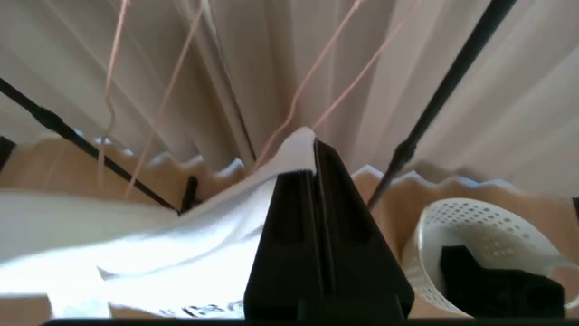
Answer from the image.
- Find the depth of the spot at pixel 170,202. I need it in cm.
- 145.8 centimeters
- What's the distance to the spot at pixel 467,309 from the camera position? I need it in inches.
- 38.0 inches
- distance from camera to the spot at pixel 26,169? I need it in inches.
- 63.1 inches
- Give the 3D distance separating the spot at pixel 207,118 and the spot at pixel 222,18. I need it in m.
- 0.498 meters
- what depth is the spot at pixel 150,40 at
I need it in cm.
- 77.1 centimeters
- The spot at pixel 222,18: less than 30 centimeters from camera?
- nope
